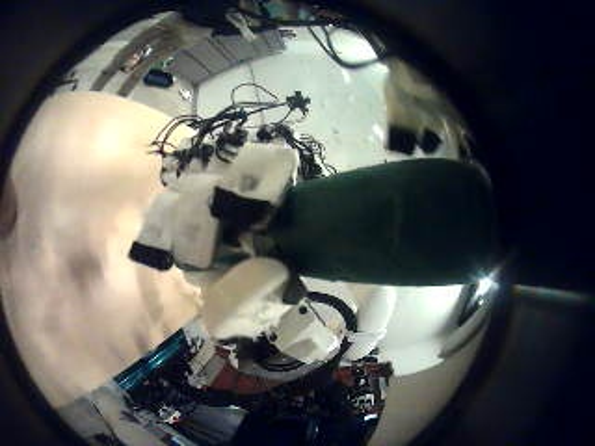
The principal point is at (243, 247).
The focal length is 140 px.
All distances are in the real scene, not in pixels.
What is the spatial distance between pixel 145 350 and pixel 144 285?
167mm

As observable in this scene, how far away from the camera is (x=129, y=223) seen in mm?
251

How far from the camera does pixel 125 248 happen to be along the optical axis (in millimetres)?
242

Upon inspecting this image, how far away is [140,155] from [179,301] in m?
0.415

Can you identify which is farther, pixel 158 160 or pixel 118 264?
pixel 158 160

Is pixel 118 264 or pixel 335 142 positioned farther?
pixel 335 142

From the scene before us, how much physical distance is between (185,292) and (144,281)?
141 millimetres

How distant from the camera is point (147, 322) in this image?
0.268 meters

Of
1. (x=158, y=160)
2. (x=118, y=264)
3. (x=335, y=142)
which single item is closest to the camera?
(x=118, y=264)

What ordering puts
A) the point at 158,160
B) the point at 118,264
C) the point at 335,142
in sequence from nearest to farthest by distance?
the point at 118,264
the point at 158,160
the point at 335,142

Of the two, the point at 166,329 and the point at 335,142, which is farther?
the point at 335,142

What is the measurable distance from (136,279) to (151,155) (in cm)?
32.2

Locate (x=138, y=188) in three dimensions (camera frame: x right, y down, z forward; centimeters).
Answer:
(-25.1, -14.0, 26.7)

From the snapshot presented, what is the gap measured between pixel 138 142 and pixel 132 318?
0.429 m

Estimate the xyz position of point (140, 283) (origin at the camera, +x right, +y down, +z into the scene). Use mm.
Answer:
(-237, 83, 268)

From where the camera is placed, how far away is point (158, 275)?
318mm

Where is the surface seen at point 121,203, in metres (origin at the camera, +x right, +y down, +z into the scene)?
(-0.263, -0.095, 0.231)

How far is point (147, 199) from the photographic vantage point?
292 millimetres

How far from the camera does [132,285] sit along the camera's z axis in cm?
25.1

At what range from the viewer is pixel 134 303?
0.814ft

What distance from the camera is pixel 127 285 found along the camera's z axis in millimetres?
239

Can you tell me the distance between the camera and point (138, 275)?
26.6 centimetres

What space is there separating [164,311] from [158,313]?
18 mm
